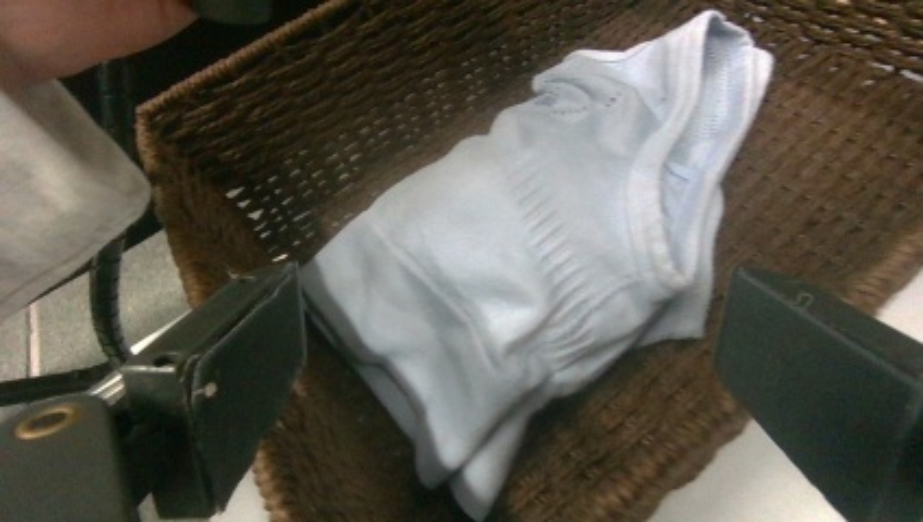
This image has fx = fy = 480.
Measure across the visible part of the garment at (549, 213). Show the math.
True span: about 12.8 cm
Opposite edges: (485, 136), (657, 341)
Apparent span = sqrt((657 - 485)^2 + (341 - 136)^2) = 268 px
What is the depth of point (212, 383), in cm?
6.3
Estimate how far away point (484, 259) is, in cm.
20.3
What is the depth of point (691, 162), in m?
0.249
